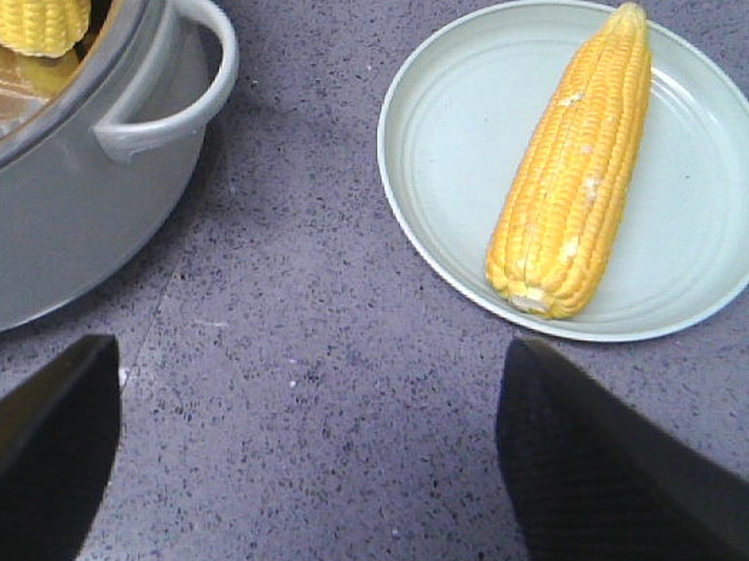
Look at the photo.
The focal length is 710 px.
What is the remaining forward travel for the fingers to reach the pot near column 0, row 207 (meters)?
0.13 meters forward.
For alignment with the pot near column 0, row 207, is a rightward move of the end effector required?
Nope.
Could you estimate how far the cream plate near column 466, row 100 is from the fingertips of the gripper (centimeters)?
The gap is 30 centimeters.
